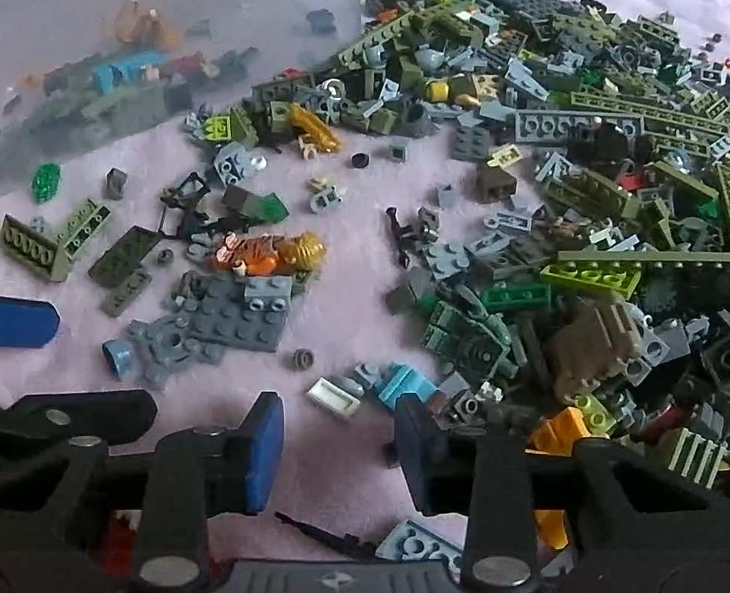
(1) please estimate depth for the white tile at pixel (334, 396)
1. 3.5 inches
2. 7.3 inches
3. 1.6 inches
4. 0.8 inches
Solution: 2
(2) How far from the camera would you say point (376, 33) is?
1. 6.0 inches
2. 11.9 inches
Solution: 2
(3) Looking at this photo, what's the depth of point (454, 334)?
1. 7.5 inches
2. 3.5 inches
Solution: 1
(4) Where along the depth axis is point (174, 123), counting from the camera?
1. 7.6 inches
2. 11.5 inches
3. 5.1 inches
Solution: 2
